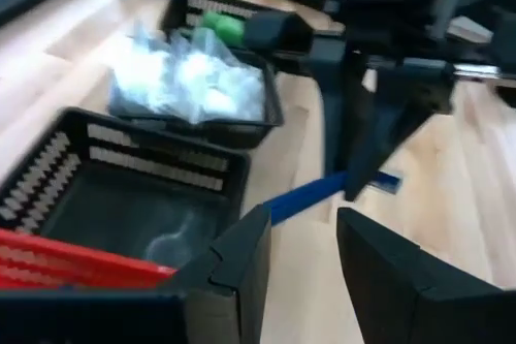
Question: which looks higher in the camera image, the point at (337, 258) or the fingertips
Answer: The fingertips.

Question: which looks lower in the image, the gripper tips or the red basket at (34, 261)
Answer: The red basket at (34, 261).

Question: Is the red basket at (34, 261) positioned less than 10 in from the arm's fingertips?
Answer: Yes.

